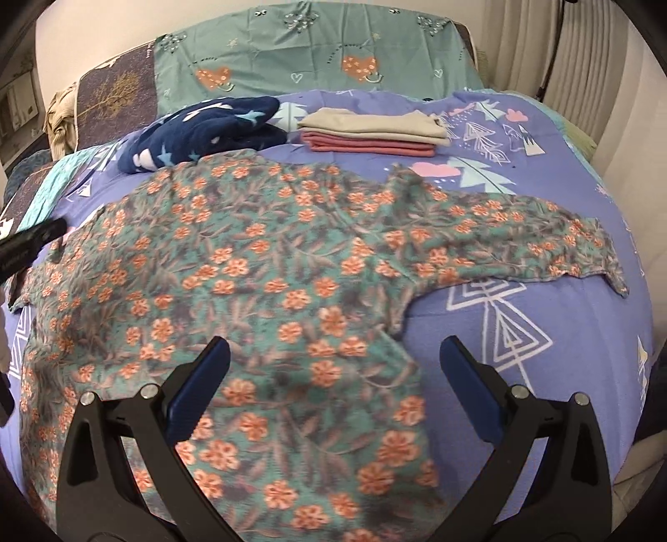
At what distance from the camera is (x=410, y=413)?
10.8 cm

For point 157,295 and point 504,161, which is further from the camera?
point 504,161

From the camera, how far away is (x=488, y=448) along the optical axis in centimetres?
11.3

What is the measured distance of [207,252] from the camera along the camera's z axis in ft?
0.713

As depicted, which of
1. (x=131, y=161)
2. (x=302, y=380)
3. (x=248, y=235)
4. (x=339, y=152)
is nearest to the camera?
(x=302, y=380)

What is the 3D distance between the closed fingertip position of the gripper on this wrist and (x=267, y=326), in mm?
65

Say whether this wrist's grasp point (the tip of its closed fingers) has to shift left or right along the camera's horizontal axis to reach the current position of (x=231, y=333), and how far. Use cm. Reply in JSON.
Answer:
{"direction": "left", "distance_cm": 7.4}

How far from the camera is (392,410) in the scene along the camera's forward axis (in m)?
0.115

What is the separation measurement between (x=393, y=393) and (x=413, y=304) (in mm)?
77

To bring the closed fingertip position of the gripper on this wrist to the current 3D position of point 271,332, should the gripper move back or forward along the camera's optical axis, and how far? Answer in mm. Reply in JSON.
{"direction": "forward", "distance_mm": 40}

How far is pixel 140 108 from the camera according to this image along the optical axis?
2.294 ft

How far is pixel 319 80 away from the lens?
0.801 m

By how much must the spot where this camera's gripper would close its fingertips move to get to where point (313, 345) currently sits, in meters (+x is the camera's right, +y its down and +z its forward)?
(-0.015, 0.017, 0.036)

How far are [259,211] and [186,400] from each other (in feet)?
0.703

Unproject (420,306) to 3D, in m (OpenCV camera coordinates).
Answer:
(0.065, 0.032, 0.186)

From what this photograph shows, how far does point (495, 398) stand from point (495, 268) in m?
0.164

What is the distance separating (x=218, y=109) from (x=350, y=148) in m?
0.250

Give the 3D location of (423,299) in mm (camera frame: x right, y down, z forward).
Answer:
(69, 27, 190)

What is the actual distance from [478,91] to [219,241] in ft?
3.642

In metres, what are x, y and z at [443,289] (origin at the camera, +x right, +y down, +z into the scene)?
(0.088, 0.020, 0.195)

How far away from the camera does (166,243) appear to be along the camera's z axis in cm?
22.4

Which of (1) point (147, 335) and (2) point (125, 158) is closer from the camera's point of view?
(1) point (147, 335)

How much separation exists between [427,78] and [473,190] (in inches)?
35.38

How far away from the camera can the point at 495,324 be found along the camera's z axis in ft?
0.565

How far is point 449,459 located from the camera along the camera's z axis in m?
0.113

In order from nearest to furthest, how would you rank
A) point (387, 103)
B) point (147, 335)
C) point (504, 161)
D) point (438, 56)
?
point (147, 335)
point (504, 161)
point (387, 103)
point (438, 56)
